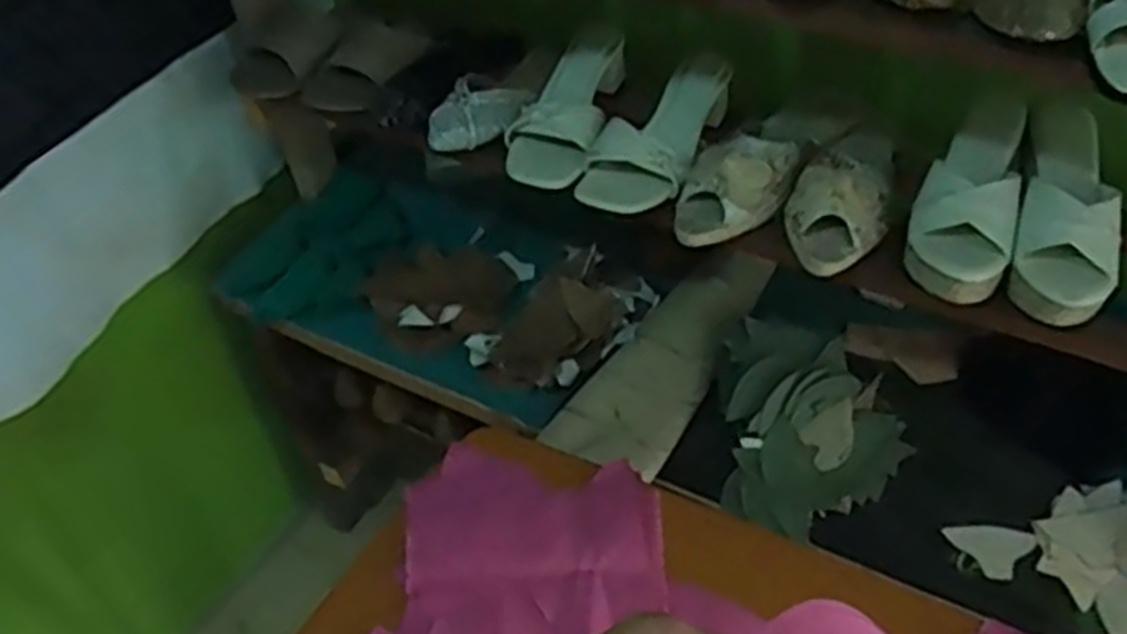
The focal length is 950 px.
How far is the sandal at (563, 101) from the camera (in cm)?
98.8
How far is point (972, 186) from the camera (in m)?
0.808
